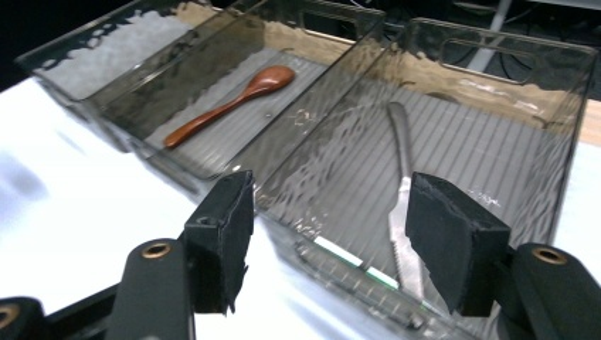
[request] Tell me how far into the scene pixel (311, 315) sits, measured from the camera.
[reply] Roughly 0.216 meters.
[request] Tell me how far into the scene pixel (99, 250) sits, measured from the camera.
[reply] Roughly 0.275 meters.
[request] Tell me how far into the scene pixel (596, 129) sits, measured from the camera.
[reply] Roughly 0.290 meters.
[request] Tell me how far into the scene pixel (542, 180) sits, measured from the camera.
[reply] Roughly 0.215 meters.
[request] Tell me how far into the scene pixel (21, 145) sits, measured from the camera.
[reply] Roughly 0.384 meters.
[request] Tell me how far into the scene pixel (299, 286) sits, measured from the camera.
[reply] Roughly 0.230 meters.
